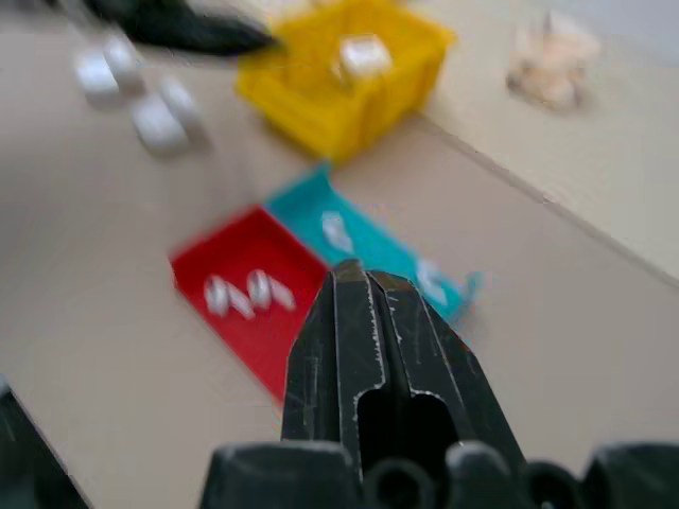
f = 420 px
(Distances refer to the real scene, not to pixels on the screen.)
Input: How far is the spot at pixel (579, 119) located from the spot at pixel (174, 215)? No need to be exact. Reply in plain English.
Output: The spot at pixel (174, 215) lies at a distance from the spot at pixel (579, 119) of about 438 mm.
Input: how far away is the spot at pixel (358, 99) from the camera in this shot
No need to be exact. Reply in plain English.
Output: The range from the camera to the spot at pixel (358, 99) is 318 mm.
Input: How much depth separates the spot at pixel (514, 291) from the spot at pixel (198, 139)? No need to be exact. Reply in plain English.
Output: The range offset of the spot at pixel (198, 139) beyond the spot at pixel (514, 291) is 74 mm.
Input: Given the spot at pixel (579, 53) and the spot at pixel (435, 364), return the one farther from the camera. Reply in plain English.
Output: When the spot at pixel (579, 53) and the spot at pixel (435, 364) are compared by camera distance, the farther is the spot at pixel (579, 53).
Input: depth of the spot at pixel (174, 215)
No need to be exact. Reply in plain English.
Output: The spot at pixel (174, 215) appears at a camera distance of 326 mm.
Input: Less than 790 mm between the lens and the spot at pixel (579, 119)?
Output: Yep
